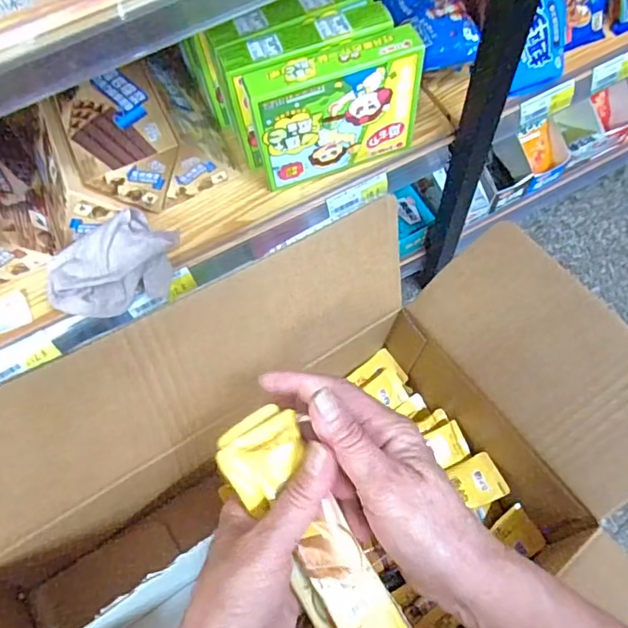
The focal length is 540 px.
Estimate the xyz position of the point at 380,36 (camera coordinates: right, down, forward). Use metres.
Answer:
(0.064, -0.267, 0.518)

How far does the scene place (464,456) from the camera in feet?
1.460

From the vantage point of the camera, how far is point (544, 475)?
0.393 metres

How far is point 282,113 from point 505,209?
51.8 centimetres

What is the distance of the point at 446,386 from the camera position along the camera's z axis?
17.76 inches

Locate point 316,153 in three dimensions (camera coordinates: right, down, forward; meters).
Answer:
(0.002, -0.175, 0.586)

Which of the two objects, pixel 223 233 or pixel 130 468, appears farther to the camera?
pixel 223 233

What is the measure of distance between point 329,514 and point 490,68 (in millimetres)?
465

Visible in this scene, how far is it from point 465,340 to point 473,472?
0.353ft

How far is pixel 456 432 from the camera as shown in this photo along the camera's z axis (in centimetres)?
44.8

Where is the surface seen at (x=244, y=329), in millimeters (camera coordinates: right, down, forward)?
(-44, 10, 342)

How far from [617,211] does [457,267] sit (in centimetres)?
77.8

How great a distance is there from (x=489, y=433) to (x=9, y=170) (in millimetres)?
588

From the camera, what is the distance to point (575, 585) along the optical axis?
0.341 m

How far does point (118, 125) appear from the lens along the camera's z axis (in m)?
0.567

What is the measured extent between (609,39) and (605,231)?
16.33 inches

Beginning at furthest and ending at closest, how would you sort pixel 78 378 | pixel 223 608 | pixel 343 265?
1. pixel 343 265
2. pixel 78 378
3. pixel 223 608

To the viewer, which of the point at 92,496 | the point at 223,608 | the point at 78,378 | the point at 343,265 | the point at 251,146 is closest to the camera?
the point at 223,608

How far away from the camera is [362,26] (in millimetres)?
532

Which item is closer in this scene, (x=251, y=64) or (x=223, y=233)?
(x=251, y=64)

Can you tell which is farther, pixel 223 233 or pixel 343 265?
pixel 223 233

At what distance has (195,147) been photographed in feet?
1.878

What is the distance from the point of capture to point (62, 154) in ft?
1.843
